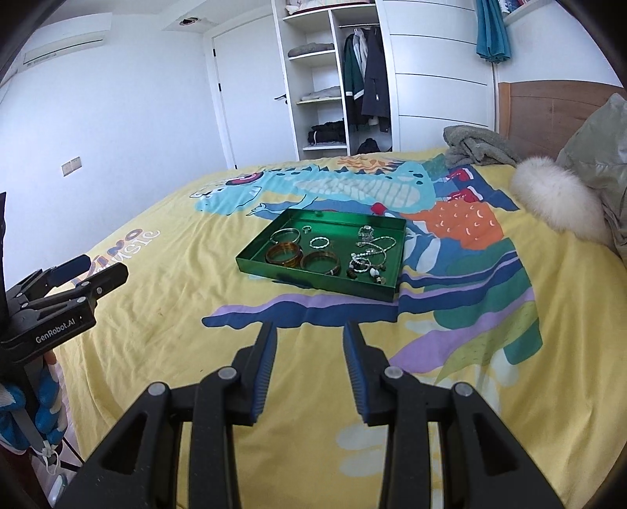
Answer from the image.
Question: How much further away from here is the spot at pixel column 152, row 125 than the green tray at pixel column 313, row 280? (in cm)
Answer: 112.8

Question: Quick check: how far is the green tray at pixel column 313, row 280 from the spot at pixel column 461, row 325? (in cm)
Answer: 24.4

Question: How far back from the lens is the spot at pixel column 227, row 110? (in cm)
Answer: 212.4

Question: So how far away from us is the spot at pixel column 453, row 138 in this picture? (in cm)
Answer: 69.1

